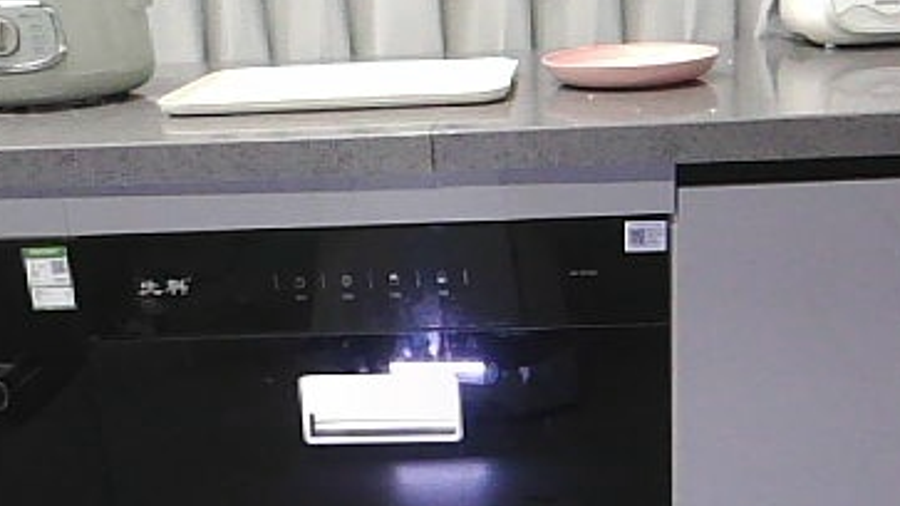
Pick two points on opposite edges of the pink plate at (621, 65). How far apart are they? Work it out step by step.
Actual span: about 18.3 cm
Edges: (544, 65), (712, 65)
Apparent span = 712 - 544 = 168 px
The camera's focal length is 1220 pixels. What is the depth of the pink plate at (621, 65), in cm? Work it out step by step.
Depth = focal length * actual span / apparent span = 1220 * 18.3 / 168 = 132.9 cm
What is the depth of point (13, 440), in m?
1.289
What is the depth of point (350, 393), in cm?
125.1
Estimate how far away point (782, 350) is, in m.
1.200
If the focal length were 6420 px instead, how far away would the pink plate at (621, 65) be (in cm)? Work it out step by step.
Depth = focal length * actual span / apparent span = 6420 * 18.3 / 168 = 699.3 cm
